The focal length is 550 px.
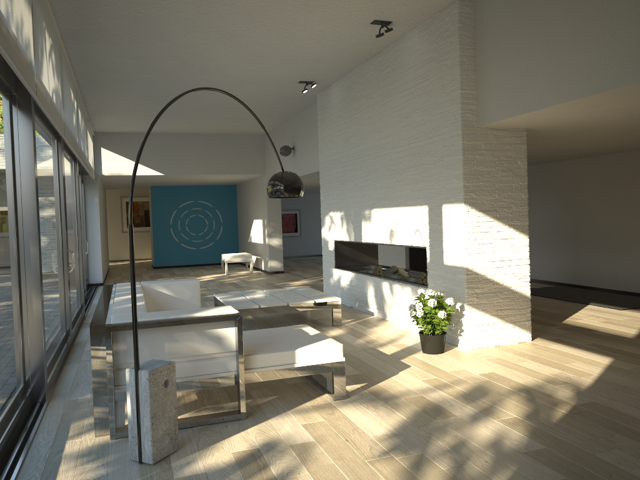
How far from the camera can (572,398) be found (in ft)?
11.6

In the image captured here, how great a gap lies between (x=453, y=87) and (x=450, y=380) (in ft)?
8.30

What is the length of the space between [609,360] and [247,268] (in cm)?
958

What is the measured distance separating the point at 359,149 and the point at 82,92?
3.97 meters

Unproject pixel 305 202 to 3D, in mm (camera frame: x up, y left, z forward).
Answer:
(933, 456, 17203)

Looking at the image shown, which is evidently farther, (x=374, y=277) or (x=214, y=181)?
(x=214, y=181)

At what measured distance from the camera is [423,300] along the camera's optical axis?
4.85 meters

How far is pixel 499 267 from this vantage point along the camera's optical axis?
16.3 ft

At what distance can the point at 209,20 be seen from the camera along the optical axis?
508cm

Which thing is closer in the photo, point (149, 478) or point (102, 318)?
point (149, 478)

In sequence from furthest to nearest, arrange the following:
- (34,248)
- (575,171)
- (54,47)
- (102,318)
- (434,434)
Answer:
(575,171)
(54,47)
(34,248)
(102,318)
(434,434)

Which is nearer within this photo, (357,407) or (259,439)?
(259,439)

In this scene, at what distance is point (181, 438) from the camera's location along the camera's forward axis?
3100 mm

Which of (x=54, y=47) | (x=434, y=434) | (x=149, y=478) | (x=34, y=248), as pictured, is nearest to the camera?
(x=149, y=478)

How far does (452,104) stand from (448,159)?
481 mm

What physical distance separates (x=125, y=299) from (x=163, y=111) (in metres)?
1.70

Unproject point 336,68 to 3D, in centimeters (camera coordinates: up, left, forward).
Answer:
(204, -21, 688)

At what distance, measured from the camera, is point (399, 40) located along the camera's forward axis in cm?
580

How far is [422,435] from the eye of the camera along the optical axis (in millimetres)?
3018

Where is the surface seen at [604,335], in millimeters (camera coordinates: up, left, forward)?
(-971, -2682, 5221)

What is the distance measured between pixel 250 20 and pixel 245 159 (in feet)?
22.8

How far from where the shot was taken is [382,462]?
2714 mm

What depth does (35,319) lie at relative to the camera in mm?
3776
